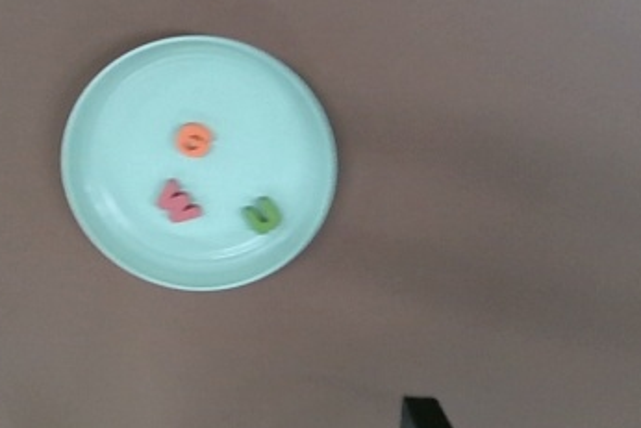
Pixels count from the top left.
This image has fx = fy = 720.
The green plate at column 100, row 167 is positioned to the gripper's left.
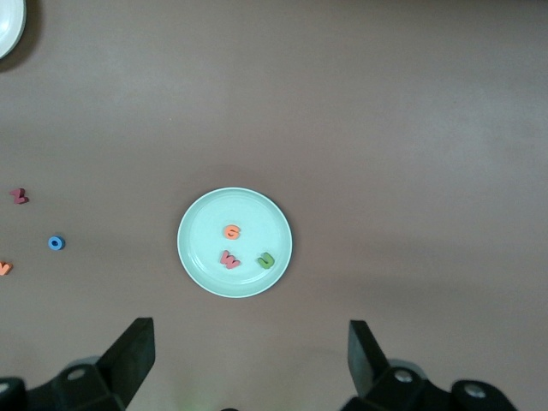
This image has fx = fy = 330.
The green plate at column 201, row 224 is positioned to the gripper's left.
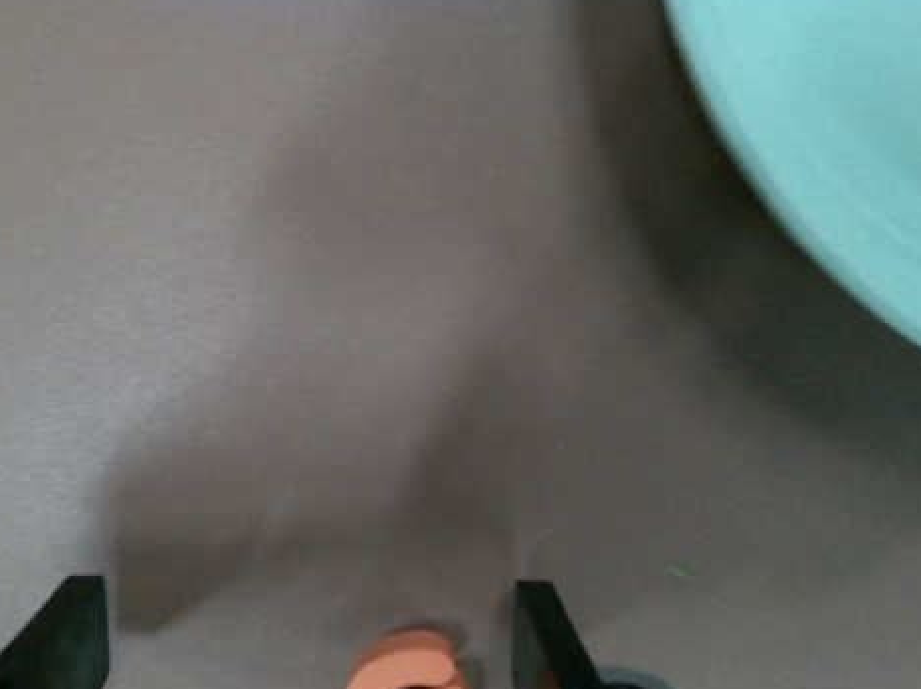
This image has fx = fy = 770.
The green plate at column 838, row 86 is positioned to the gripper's right.
